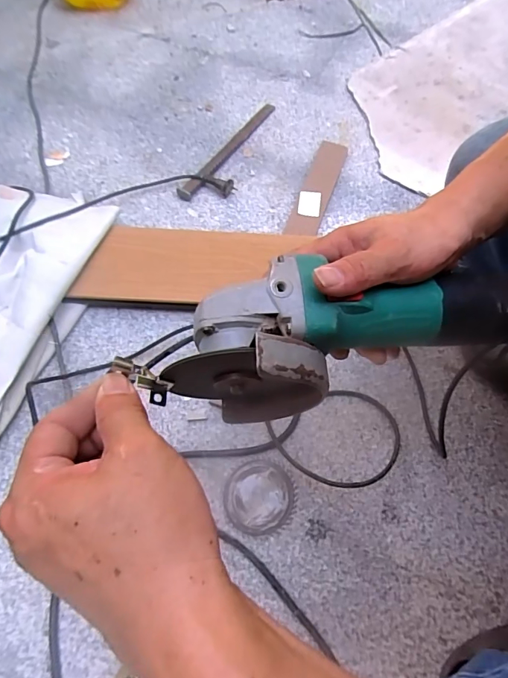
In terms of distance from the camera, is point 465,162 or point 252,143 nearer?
point 465,162

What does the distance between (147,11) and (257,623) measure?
59.20 inches

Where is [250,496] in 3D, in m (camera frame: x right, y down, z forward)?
(-0.002, 0.219, 0.624)

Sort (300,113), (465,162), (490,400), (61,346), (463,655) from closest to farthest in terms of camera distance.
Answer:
(465,162) < (463,655) < (490,400) < (61,346) < (300,113)

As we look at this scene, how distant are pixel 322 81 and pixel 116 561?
1.15 metres

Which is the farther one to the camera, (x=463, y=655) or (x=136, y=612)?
(x=463, y=655)

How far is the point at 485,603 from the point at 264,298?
545 mm

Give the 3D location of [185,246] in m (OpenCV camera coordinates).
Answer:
(-0.118, -0.164, 0.758)

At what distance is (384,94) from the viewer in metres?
1.00

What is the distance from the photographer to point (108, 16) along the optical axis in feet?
3.87

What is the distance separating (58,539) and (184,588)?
0.05 meters

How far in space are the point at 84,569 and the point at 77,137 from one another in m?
1.01

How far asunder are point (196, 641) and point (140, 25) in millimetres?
1428

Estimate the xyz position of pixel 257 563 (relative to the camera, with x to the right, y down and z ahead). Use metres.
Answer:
(0.007, 0.293, 0.589)

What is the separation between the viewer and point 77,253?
0.73 m

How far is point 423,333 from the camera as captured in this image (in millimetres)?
301

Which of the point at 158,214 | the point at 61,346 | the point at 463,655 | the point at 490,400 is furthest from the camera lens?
the point at 158,214

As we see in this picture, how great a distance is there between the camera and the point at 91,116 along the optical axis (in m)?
1.00

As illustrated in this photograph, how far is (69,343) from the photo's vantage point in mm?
737

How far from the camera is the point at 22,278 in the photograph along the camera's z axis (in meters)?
0.74

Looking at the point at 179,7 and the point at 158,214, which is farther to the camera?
the point at 179,7

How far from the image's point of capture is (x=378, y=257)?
0.882 ft

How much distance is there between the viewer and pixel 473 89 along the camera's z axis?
100.7 cm
